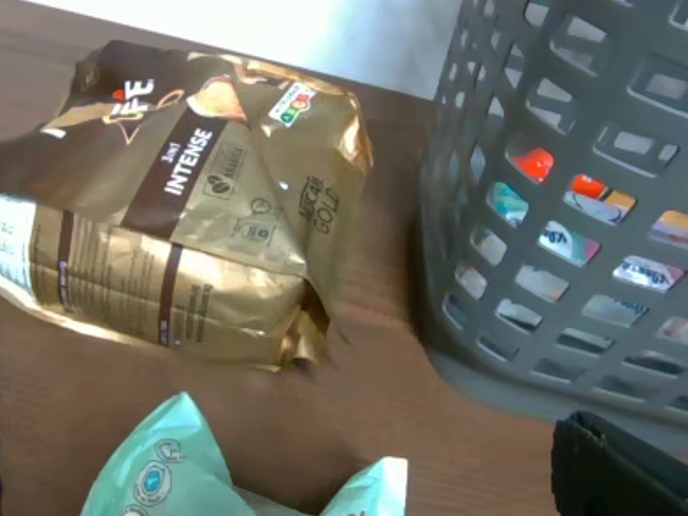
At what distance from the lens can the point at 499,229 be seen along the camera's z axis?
25.9cm

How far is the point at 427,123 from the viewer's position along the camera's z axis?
0.572 m

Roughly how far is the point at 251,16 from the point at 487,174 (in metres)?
0.399

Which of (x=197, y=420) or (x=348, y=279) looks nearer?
(x=197, y=420)

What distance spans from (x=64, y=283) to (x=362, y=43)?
42.8 centimetres

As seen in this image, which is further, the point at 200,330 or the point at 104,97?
the point at 104,97

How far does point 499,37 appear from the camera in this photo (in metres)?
0.266

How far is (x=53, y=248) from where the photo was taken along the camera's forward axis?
24.8cm

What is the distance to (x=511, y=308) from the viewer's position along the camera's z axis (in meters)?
0.282

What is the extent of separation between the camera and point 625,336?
26.8 cm

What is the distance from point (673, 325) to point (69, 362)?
27.6 cm

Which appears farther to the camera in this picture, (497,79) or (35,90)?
(35,90)

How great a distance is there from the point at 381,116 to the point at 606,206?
356 millimetres

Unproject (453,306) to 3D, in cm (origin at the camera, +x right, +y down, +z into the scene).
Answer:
(5.5, 2.5, 30.5)

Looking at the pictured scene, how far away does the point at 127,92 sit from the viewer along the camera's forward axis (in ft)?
1.198

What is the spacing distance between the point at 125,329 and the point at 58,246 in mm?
54

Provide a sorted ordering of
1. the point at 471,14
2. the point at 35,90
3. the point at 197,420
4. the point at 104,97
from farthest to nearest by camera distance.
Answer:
the point at 35,90
the point at 104,97
the point at 471,14
the point at 197,420

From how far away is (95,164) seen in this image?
0.260 metres

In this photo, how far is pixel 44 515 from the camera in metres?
0.215

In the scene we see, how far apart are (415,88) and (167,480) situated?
1.687ft

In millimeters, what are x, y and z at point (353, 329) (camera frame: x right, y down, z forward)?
(4, 41, 338)

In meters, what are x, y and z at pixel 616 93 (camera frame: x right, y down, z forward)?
(0.089, -0.054, 0.197)

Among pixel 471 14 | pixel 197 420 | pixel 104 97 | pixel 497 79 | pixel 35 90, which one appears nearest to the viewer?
pixel 197 420
